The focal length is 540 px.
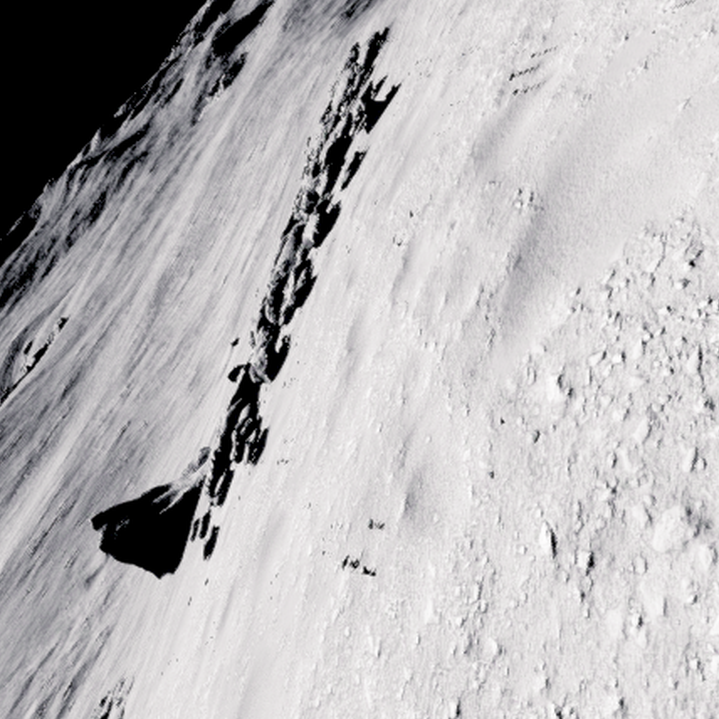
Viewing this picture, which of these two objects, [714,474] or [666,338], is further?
[666,338]

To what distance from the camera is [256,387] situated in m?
11.6

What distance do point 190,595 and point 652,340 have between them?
9899 mm

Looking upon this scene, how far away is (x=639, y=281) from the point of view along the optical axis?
1.86 metres

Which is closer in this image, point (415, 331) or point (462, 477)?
point (462, 477)

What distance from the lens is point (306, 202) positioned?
13771 mm

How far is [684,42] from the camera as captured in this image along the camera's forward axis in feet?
7.27

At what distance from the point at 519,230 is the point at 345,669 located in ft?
8.31

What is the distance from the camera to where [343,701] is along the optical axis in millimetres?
2850

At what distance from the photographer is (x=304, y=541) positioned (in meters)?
4.51

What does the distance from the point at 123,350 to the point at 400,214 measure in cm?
4400

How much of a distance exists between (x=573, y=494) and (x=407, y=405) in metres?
1.76

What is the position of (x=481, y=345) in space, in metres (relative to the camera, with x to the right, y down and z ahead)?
(0.65, -0.08, 2.77)

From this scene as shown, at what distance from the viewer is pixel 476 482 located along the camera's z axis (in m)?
2.36

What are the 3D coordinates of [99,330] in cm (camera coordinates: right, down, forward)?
(-2820, -357, 6324)

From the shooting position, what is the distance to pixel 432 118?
6.22m

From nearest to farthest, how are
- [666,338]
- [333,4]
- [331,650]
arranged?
1. [666,338]
2. [331,650]
3. [333,4]

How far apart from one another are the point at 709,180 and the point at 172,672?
32.1 feet

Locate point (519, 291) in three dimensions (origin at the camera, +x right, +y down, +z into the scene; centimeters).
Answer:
(82, -35, 263)

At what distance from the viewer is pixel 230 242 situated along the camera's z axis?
33.9 metres

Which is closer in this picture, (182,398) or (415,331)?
(415,331)

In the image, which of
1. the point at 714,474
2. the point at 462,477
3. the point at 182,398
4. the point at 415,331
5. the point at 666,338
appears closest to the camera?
the point at 714,474

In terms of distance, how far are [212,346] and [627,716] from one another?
25734 mm
